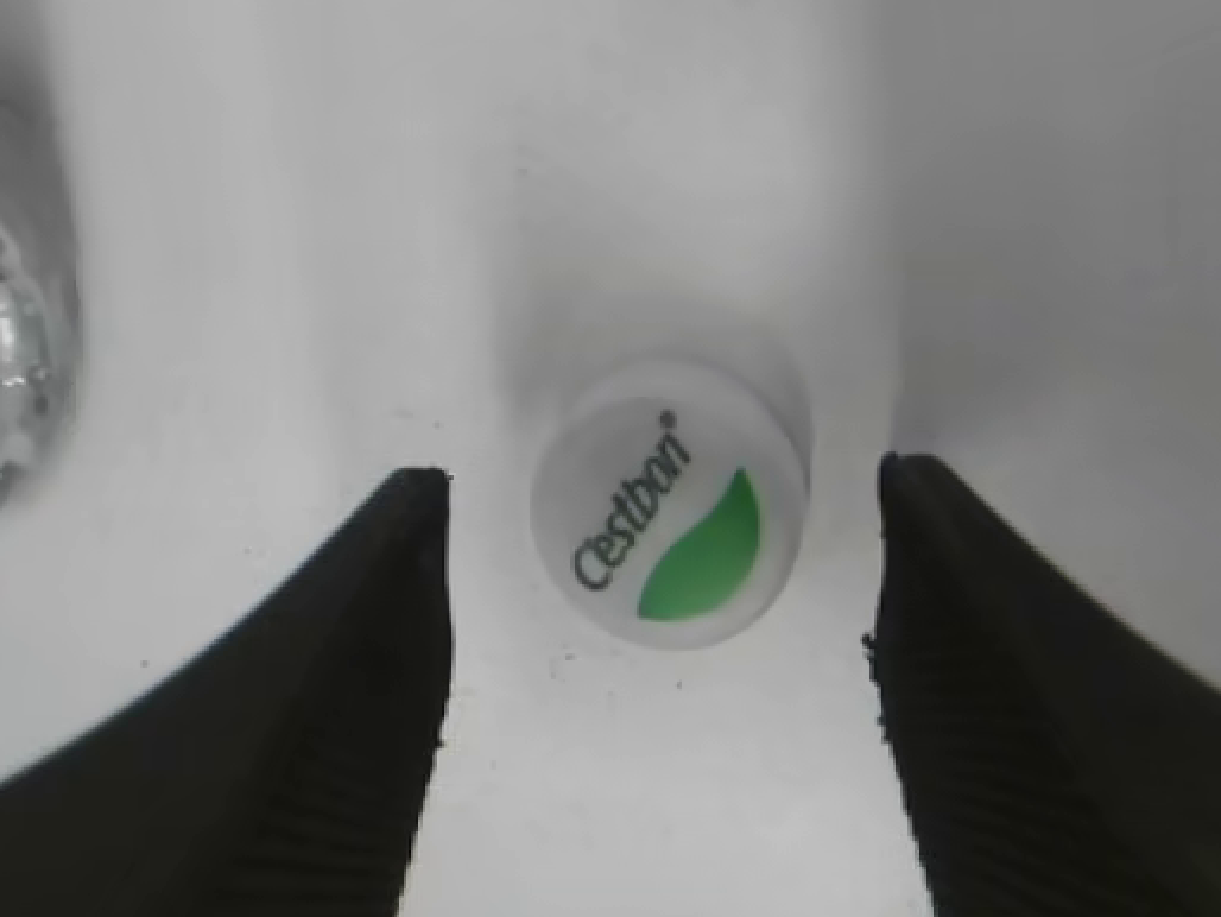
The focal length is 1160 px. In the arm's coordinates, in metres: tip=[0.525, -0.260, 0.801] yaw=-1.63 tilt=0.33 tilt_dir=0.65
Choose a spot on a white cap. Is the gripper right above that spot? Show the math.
White cap: pixel (671, 511)
Going straight down, the gripper lands at: (678, 530)
Gap right in the image ≈ -0.001 m
Gap up in the image ≈ 0.002 m
Image right, in the arm's axes = (cos(yaw), sin(yaw)) = (cos(-1.63), sin(-1.63)) = (-0.059, -0.998)
Image up, in the arm's axes = (-sin(yaw), cos(yaw)) = (0.998, -0.059)
Move = gap right × image right + gap up × image up = -0.001 × (-0.059, -0.998) + 0.002 × (0.998, -0.059) = (0.002, 0.001) m
Target = tip + move = (0.525, -0.260) + (0.002, 0.001) = (0.527, -0.259) m
Length of the move = √(0.002² + 0.001²) = 0.002 m
Lined up (within 0.02 m)? 0.002 < 0.02, so yes
